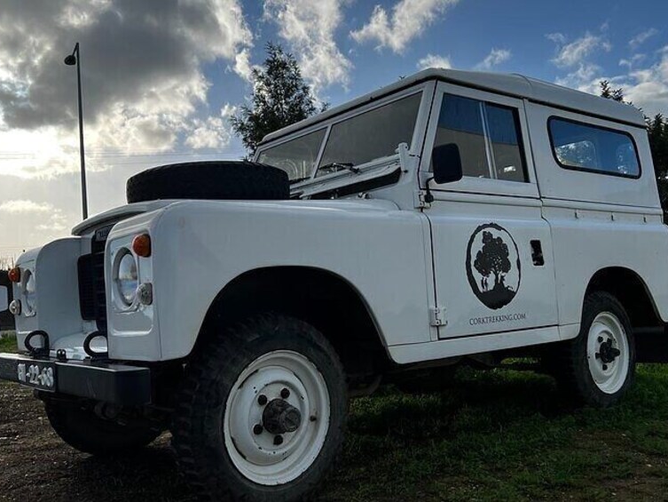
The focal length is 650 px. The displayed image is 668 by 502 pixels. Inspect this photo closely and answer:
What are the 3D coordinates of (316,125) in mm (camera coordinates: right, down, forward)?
(-136, -960, 4993)

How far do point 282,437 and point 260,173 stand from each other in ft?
4.65

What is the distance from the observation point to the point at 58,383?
3.09 meters

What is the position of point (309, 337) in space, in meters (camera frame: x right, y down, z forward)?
(-0.12, 0.42, 3.18)

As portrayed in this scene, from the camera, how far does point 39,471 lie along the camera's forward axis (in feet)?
13.4

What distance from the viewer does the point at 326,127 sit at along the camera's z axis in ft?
16.0

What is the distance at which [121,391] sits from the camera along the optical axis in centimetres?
267

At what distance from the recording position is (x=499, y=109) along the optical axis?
4.63 meters

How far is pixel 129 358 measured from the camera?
9.40ft

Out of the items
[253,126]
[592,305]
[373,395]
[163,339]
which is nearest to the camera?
[163,339]

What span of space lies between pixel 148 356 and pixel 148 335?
0.29ft

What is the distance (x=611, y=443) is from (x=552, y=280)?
3.71 ft

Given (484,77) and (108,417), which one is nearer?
(108,417)

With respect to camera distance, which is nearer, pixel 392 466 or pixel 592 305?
pixel 392 466

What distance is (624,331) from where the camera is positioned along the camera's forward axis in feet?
17.4

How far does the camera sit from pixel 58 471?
4.06 metres

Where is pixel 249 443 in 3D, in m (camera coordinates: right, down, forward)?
(-0.39, 0.89, 3.00)

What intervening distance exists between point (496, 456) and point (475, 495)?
26.0 inches

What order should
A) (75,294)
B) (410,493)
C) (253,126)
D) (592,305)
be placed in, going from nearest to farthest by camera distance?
(410,493) → (75,294) → (592,305) → (253,126)

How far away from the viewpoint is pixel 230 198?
11.4 ft

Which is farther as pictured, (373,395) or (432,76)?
(373,395)

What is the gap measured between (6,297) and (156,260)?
45.1 ft

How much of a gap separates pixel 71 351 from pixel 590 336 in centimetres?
372
